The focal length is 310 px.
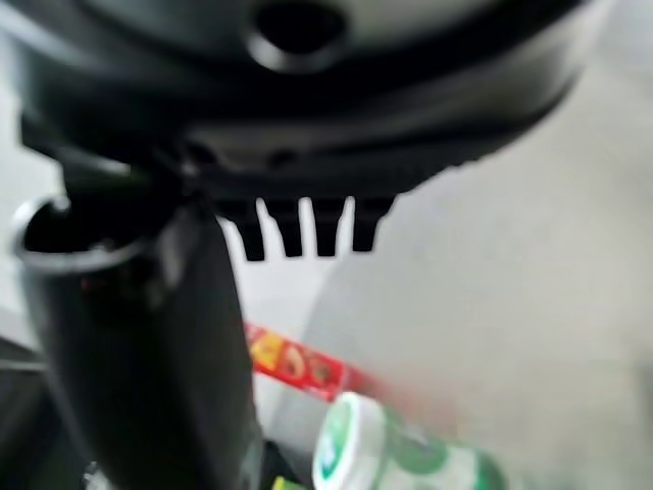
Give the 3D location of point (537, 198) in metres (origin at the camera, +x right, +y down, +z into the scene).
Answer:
(0.167, -0.045, 0.244)

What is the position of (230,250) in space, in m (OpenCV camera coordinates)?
(-0.024, -0.001, 0.077)

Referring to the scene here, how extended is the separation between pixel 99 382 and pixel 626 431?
185 millimetres

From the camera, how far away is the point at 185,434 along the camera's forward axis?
0.06 meters

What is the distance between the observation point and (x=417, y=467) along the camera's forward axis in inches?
5.83

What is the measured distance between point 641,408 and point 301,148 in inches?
6.69

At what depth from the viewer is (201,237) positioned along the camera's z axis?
6.2cm

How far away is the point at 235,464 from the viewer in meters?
0.08

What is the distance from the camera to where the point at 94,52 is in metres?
0.04

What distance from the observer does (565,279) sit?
187 mm

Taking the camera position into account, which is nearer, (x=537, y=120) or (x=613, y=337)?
(x=537, y=120)

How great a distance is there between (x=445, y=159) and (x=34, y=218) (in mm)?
78

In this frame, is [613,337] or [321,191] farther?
[613,337]

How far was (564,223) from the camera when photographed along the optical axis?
20.5 centimetres

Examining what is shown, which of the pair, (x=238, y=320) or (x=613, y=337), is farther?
(x=613, y=337)

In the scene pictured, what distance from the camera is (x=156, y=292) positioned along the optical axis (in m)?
0.05

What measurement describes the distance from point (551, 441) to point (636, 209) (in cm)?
12.7
